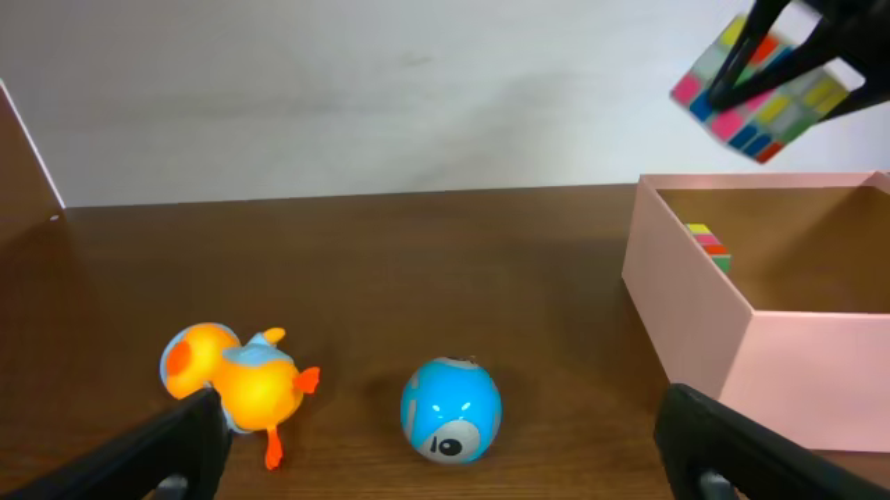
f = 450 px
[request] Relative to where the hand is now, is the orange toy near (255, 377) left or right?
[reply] To center on the orange toy near (255, 377), the arm must translate left.
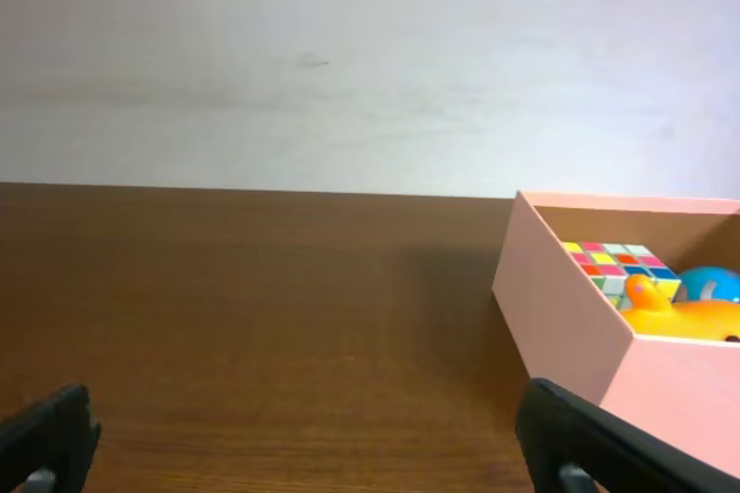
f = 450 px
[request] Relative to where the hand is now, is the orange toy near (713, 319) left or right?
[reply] To center on the orange toy near (713, 319), the arm must translate right.
